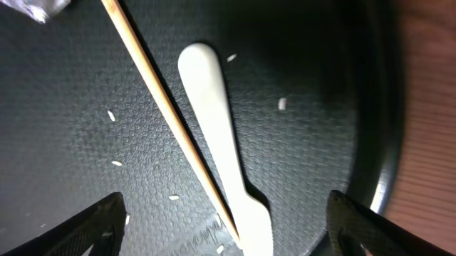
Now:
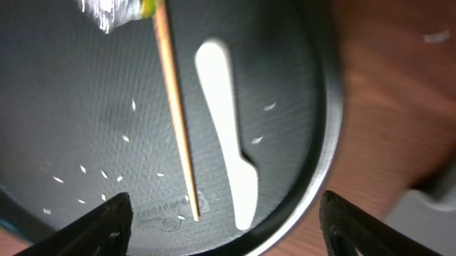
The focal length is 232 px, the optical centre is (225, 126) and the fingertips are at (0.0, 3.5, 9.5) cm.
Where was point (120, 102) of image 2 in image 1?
[94, 118]
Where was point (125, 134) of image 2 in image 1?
[113, 156]
